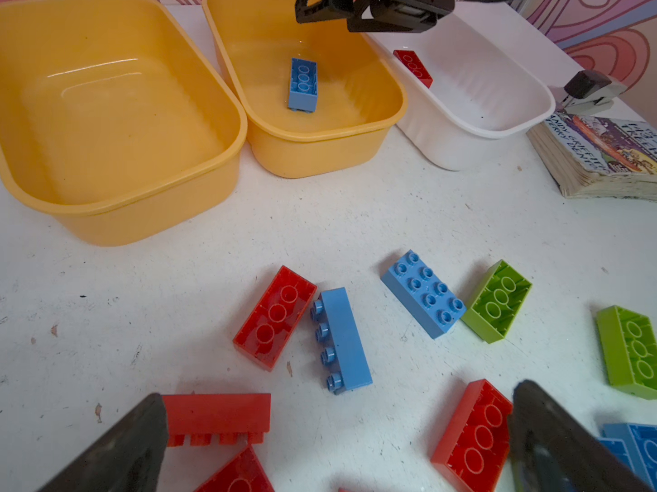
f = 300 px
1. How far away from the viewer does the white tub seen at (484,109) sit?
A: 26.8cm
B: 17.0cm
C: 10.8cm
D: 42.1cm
D
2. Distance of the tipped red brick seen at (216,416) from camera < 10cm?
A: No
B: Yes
A
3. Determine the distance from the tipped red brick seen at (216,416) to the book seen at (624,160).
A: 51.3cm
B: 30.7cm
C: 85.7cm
A
